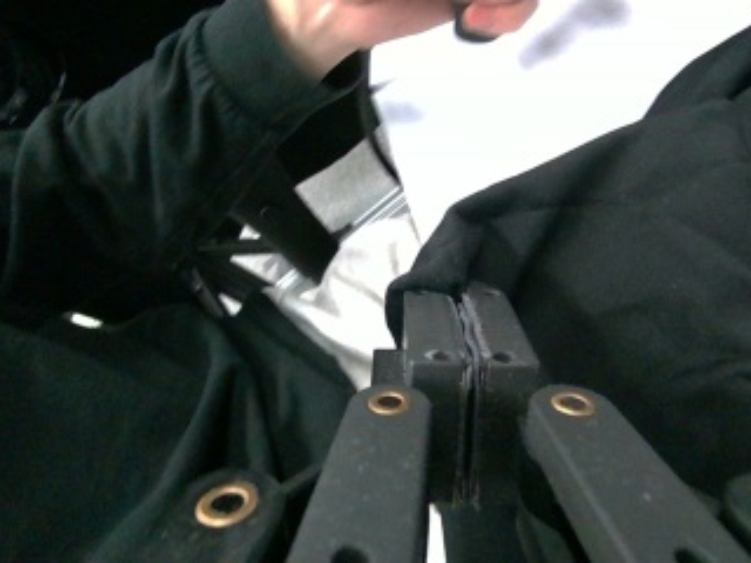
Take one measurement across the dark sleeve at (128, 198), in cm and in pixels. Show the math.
True size: about 12.7 cm
Endpoints: (84, 103), (161, 269)
Size in pixels = sqrt((161 - 84)^2 + (269 - 103)^2) = 183 px
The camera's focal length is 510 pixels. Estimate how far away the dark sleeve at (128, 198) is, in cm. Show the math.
Distance from the camera = focal length * true size / size in pixels = 510 * 12.7 / 183 = 35.4 cm
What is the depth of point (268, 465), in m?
0.282
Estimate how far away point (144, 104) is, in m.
0.307
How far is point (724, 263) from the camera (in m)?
0.132
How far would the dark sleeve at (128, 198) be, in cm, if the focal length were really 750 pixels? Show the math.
Distance from the camera = focal length * true size / size in pixels = 750 * 12.7 / 183 = 52.0 cm
